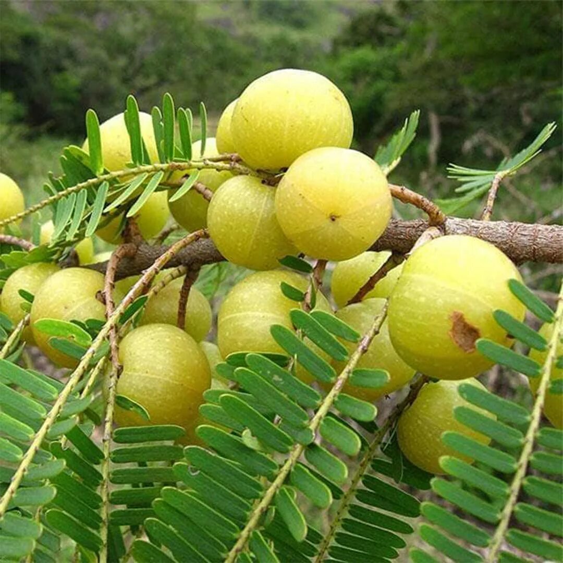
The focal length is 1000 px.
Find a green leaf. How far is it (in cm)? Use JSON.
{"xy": [147, 433], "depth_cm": 22.3}
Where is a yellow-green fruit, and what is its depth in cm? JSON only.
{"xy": [451, 305], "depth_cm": 19.5}
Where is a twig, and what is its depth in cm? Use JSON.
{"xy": [185, 295], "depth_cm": 25.7}
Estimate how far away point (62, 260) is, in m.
0.291
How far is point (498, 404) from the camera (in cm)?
18.7
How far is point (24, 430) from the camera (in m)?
0.203
